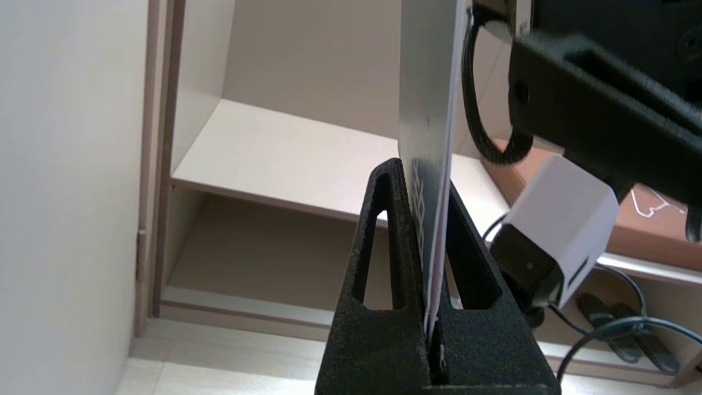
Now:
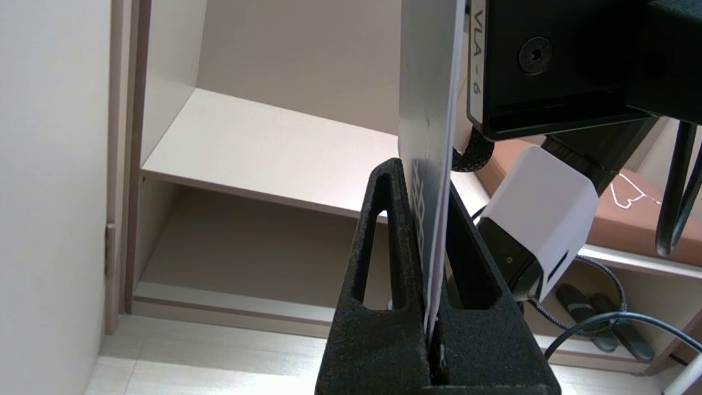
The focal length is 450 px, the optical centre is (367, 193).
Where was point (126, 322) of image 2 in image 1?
[154, 325]
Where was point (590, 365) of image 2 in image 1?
[613, 376]
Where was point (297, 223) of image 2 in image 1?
[318, 230]
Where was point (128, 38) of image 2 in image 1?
[161, 53]
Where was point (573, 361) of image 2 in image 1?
[594, 372]
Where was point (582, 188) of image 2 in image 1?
[603, 195]
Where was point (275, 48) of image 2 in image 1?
[298, 60]
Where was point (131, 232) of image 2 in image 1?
[160, 238]
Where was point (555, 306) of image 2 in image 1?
[576, 315]
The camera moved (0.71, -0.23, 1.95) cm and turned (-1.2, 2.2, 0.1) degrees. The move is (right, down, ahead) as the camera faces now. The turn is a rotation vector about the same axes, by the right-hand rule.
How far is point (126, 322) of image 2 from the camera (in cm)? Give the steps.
Same point in image 1: (154, 325)
Lens distortion: small
Corrected for the turn = (154, 325) rotated by (1.2, -2.2, -0.1) degrees = (134, 318)
Parallax in x = 134 - 126 = 8 px, too small to triangulate
Estimated depth: about 96.3 cm
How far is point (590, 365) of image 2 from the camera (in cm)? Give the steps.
Same point in image 1: (613, 376)
Lens distortion: small
Corrected for the turn = (613, 376) rotated by (1.2, -2.2, -0.1) degrees = (589, 361)
Parallax in y = 361 - 365 = -4 px, too small to triangulate
Estimated depth: about 131.0 cm
